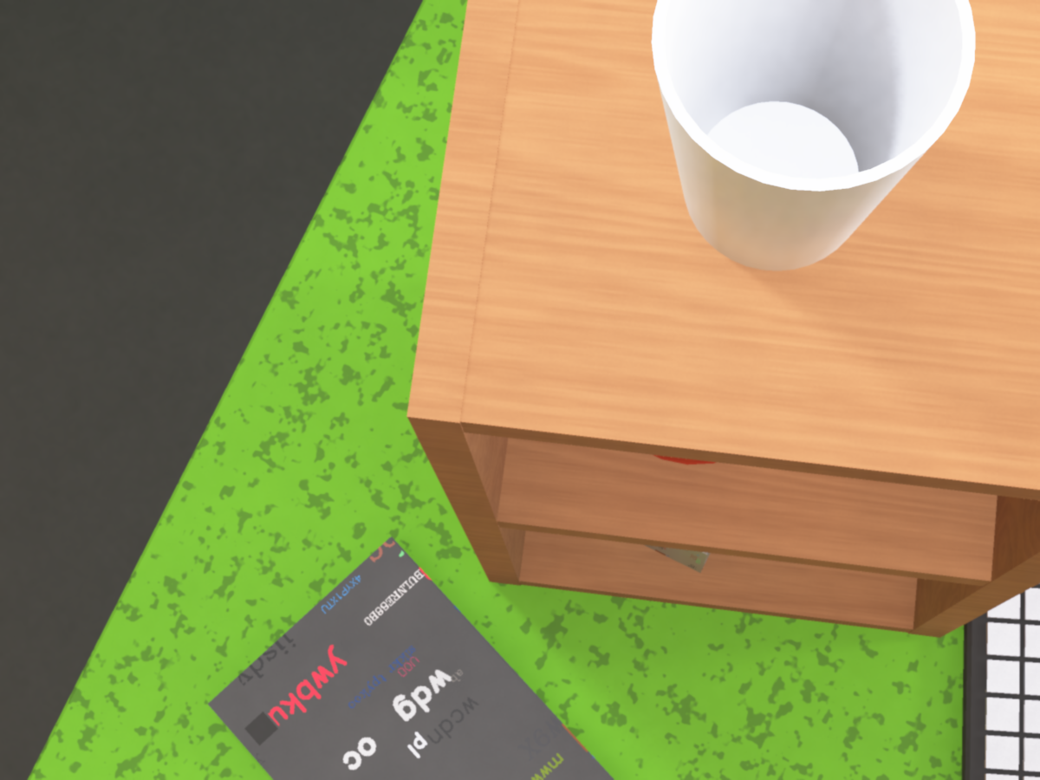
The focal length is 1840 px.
nearest to cam (pixel x=1004, y=700|pixel x=990, y=49): pixel x=990, y=49
the cup located at x=803, y=113 distance to camera (cm): 58.8
pixel x=537, y=536 depth value (cm): 96.3
